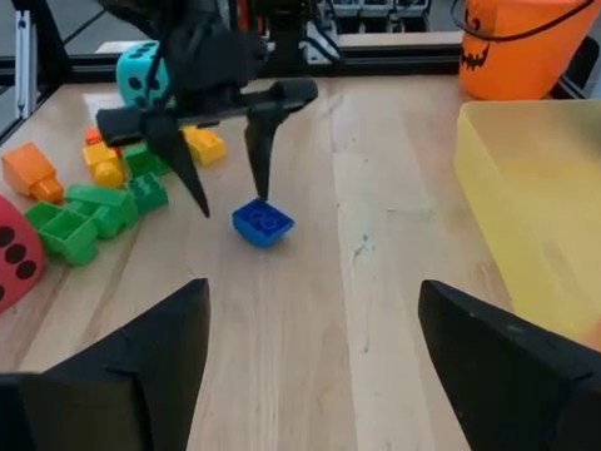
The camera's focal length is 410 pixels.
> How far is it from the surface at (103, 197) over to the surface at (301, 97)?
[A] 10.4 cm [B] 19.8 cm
[B] 19.8 cm
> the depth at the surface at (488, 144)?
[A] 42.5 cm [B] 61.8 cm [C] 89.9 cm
[A] 42.5 cm
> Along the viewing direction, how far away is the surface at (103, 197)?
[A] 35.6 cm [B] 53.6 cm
[A] 35.6 cm
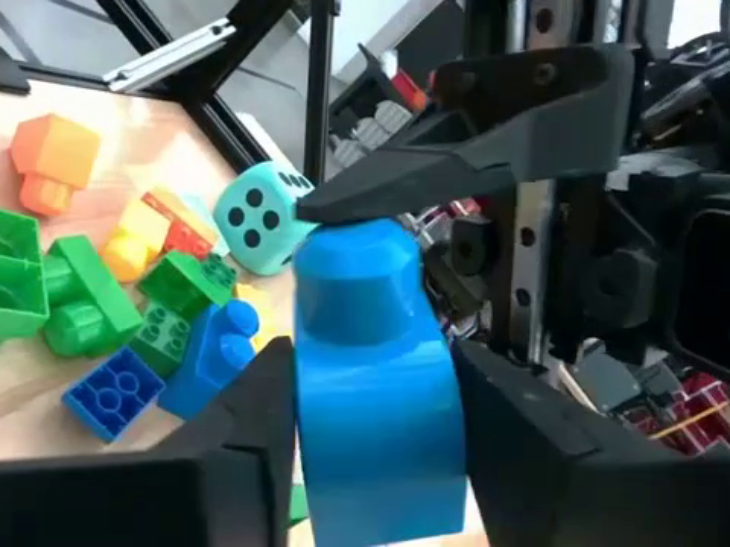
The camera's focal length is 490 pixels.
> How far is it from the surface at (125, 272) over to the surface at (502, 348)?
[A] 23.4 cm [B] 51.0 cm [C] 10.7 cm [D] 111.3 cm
[A] 23.4 cm
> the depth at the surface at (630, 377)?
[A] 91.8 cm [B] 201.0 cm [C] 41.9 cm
[B] 201.0 cm
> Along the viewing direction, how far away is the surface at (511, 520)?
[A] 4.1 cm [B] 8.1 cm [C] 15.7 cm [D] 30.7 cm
[B] 8.1 cm
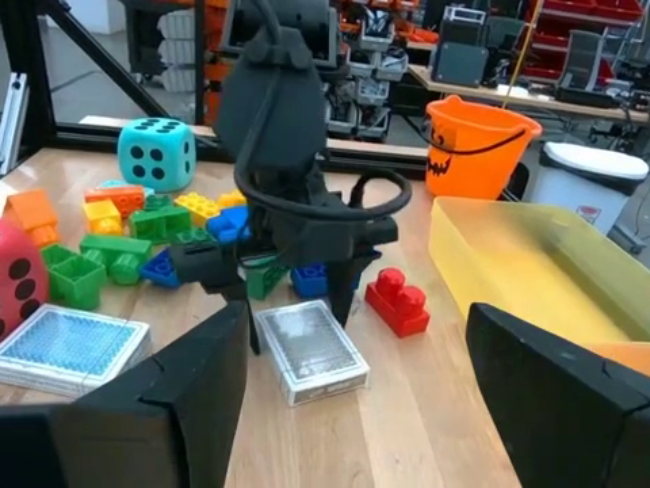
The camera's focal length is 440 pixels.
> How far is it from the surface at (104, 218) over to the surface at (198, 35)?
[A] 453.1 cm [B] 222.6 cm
[B] 222.6 cm
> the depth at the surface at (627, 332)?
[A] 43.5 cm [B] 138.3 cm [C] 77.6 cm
[A] 43.5 cm
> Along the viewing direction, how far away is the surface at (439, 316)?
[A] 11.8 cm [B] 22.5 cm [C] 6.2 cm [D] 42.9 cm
[D] 42.9 cm
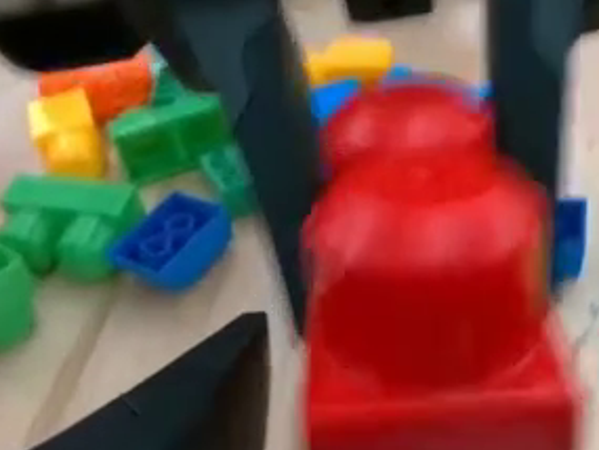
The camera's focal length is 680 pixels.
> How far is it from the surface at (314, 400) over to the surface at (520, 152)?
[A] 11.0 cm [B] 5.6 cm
[B] 5.6 cm
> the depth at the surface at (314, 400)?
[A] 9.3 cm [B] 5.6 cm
[A] 9.3 cm
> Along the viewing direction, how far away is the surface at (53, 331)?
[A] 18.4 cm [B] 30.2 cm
[B] 30.2 cm
